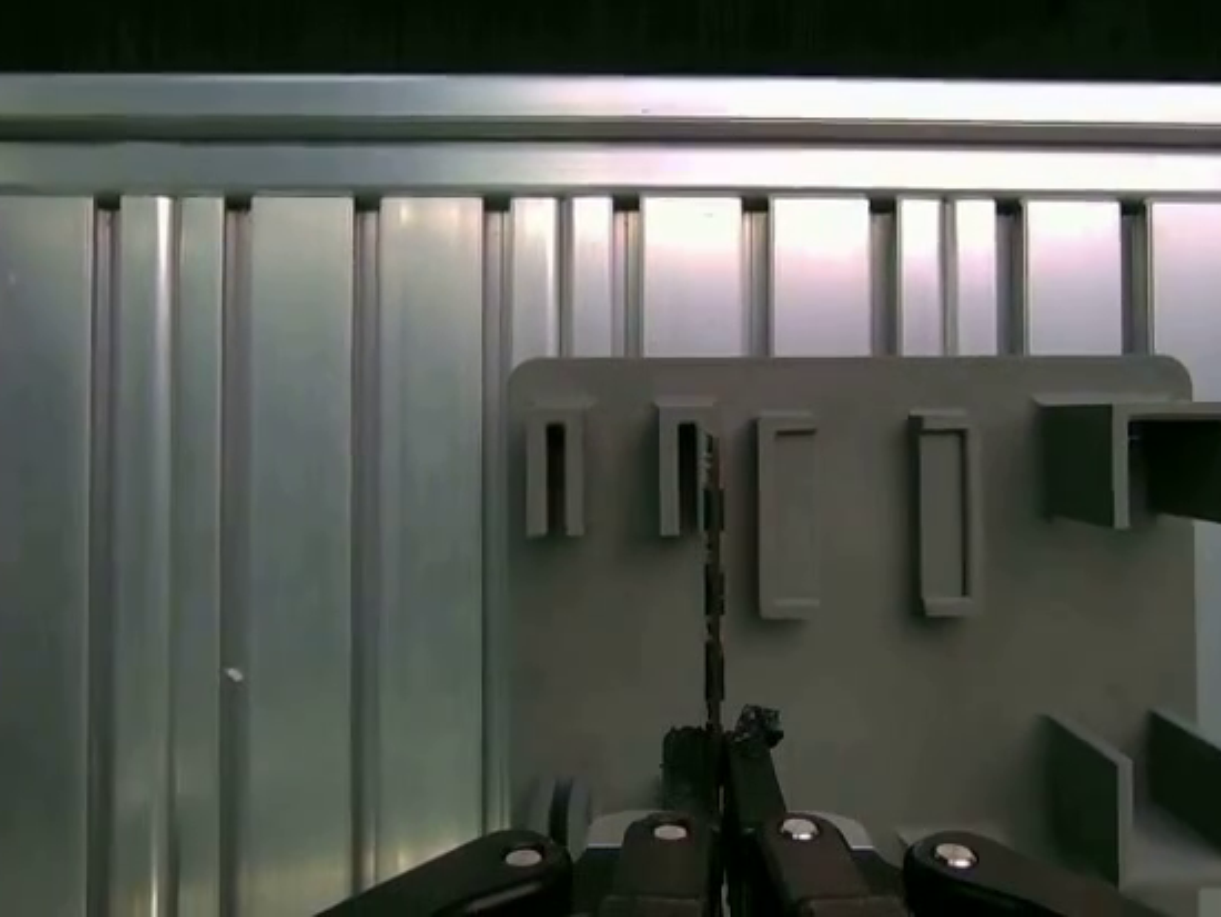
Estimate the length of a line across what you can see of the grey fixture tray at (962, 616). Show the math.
Physical size: about 20.6 cm
Edge pixels: (511, 623), (1193, 623)
Apparent size = 1193 - 511 = 682 px
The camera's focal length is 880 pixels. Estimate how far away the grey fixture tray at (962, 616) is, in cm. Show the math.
Depth = focal length * physical size / apparent size = 880 * 20.6 / 682 = 26.6 cm
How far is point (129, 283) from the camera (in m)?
0.264
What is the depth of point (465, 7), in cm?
106.9
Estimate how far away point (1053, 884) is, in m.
0.099
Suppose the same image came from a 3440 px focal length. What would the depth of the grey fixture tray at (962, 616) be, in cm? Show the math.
Depth = focal length * physical size / apparent size = 3440 * 20.6 / 682 = 103.9 cm
